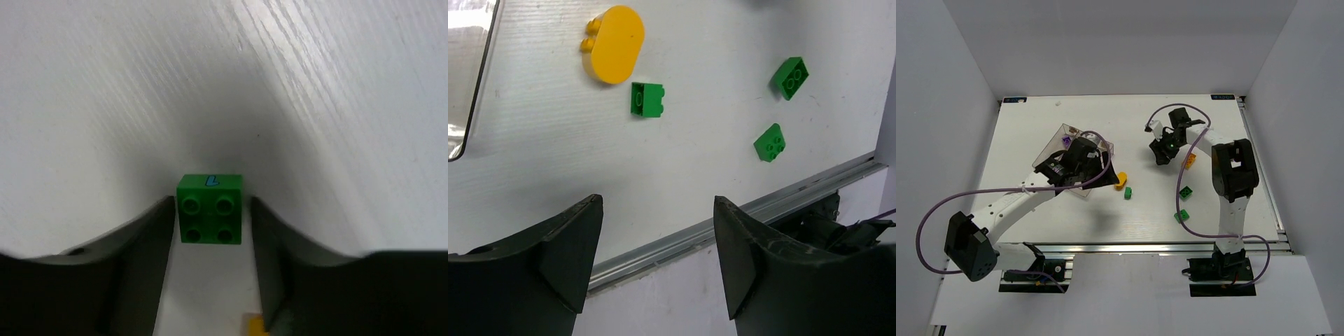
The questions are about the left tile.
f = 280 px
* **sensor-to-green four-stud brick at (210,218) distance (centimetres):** 14
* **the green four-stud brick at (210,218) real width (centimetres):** 3
